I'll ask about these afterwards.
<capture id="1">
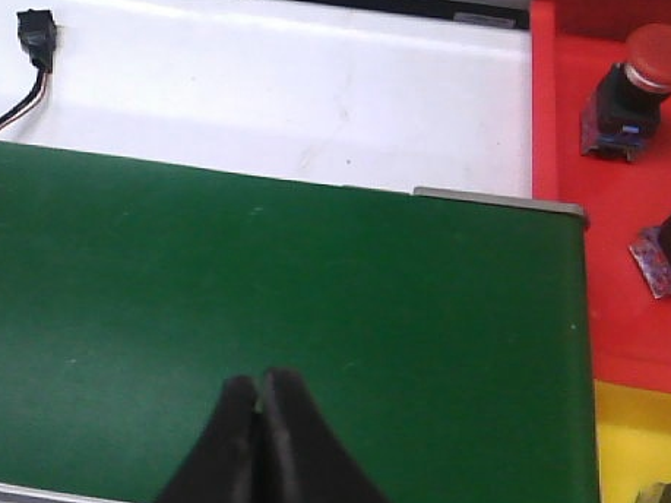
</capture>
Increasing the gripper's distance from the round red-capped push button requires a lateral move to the left.
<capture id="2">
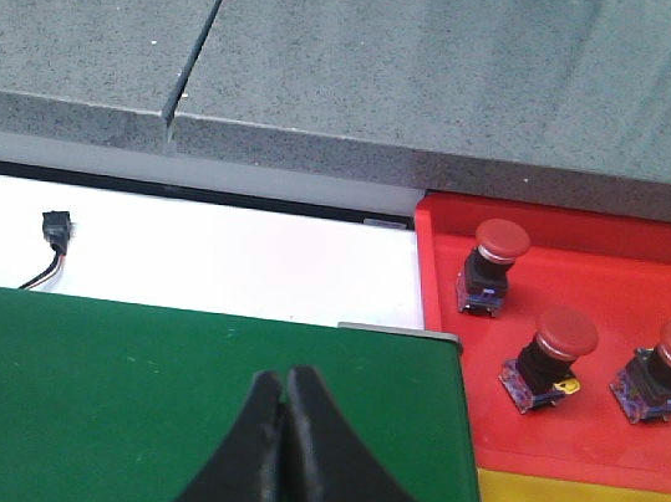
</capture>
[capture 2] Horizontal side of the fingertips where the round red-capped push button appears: right
